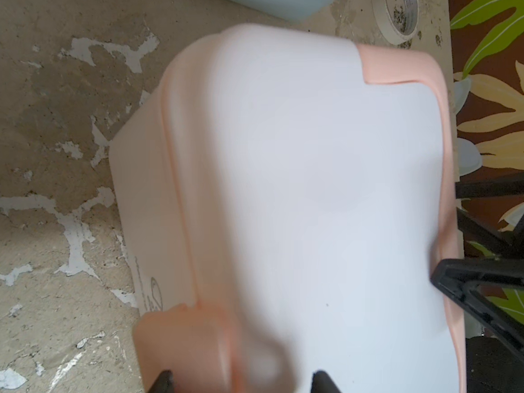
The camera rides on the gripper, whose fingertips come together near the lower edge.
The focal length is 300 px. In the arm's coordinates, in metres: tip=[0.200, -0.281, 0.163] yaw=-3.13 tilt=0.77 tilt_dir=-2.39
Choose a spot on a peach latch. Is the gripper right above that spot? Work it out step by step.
Peach latch: at (184, 363)
Spot straight below the gripper: (244, 389)
Offset right in the picture: about -0.017 m
Offset up in the picture: about 0.009 m
Picture right, in the arm's axes = (cos(yaw), sin(yaw)) = (cos(-3.13), sin(-3.13)) = (-1.000, -0.012)
Picture up, in the arm's axes = (-sin(yaw), cos(yaw)) = (0.012, -1.000)
Move = offset right * picture right + offset up * picture up = -0.017 * (-1.000, -0.012) + 0.009 * (0.012, -1.000) = (0.017, -0.009) m
Target = tip + move = (0.200, -0.281) + (0.017, -0.009) = (0.217, -0.290) m
Distance to move = sqrt(0.017^2 + (-0.009)^2) = 0.019 m
Lined up (within 0.02 m)? 0.019 < 0.02, so yes
